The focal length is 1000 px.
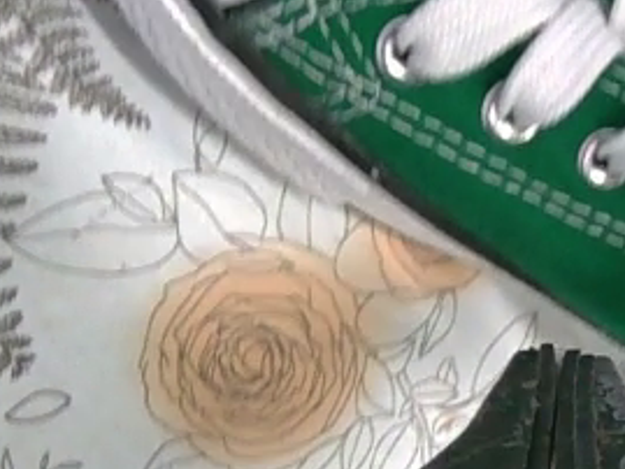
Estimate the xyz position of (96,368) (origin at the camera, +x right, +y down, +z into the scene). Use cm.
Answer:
(-3.4, 2.2, 18.1)

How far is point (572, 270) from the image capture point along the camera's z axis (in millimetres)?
162

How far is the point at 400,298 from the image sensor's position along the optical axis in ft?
0.633

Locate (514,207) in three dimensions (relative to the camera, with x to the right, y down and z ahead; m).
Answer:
(0.032, -0.004, 0.156)

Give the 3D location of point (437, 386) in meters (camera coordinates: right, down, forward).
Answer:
(0.025, 0.030, 0.196)

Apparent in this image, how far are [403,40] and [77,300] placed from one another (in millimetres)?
73

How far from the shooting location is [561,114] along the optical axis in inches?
5.69

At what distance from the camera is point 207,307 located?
18.5 cm

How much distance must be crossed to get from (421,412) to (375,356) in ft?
0.049

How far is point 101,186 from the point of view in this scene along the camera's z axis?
0.180 m

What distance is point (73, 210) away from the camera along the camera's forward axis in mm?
180

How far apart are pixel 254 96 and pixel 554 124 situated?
45 millimetres

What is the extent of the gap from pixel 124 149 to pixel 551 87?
0.075 metres

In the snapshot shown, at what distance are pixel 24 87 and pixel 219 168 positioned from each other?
0.032 meters

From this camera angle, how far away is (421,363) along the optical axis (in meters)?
0.195

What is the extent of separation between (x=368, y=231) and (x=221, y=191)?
0.027 meters

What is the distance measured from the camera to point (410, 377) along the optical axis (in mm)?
195

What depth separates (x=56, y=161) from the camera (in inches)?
7.03
